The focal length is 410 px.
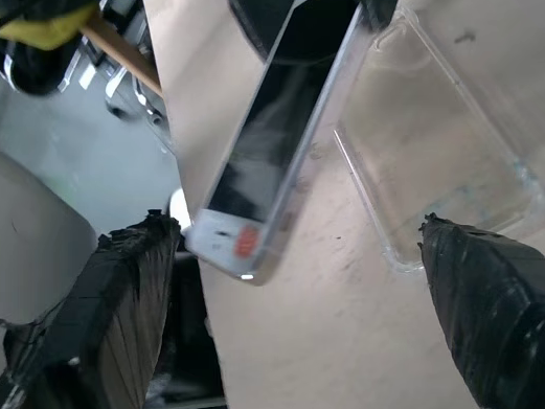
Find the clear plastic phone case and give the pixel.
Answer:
(439, 150)

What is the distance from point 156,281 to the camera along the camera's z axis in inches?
3.37

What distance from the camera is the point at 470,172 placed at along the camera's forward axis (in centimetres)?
16.0

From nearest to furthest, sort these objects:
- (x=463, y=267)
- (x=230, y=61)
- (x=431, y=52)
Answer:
(x=463, y=267) → (x=431, y=52) → (x=230, y=61)

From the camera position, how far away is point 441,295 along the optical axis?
9.2 cm

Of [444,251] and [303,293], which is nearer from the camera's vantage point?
[444,251]

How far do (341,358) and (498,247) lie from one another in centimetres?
11.4

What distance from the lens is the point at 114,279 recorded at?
0.222 ft

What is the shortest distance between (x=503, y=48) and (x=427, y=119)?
3.9cm

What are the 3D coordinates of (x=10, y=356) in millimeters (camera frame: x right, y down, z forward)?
(-39, 22, 59)

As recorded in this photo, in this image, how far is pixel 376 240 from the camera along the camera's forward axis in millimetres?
180

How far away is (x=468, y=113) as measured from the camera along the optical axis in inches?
6.53

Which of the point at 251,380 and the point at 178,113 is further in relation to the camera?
the point at 178,113

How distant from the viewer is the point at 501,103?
6.29 inches

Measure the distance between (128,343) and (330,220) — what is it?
0.457 feet

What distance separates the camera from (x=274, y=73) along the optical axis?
14.3 centimetres

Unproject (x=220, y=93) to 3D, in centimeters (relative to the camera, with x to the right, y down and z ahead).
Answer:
(-3.4, -7.2, 26.8)

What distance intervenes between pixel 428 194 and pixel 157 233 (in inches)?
4.64
